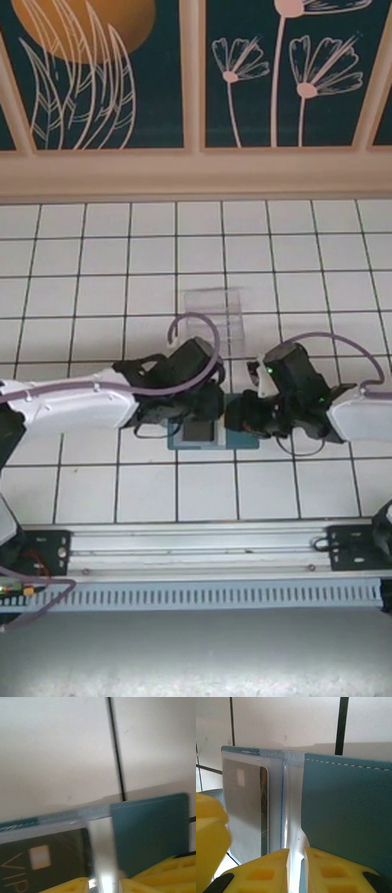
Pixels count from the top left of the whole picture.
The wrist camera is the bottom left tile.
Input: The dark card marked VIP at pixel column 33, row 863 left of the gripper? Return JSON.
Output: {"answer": true}
